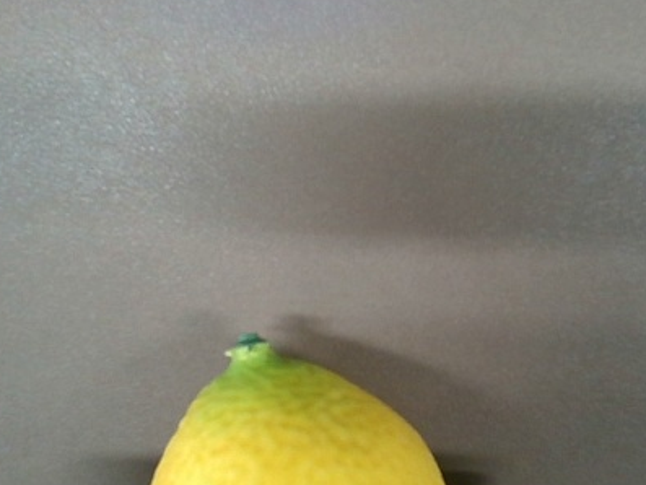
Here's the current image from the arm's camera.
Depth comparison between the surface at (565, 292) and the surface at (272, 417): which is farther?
the surface at (565, 292)
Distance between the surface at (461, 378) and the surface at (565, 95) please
~6.8 centimeters
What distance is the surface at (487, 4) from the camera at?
~13.6 centimeters
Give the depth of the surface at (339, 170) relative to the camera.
~14.3 centimeters
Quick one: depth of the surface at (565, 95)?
~13.7 centimeters
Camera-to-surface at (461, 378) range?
~14.7 centimeters
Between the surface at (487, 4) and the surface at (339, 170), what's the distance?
~4.7 centimeters
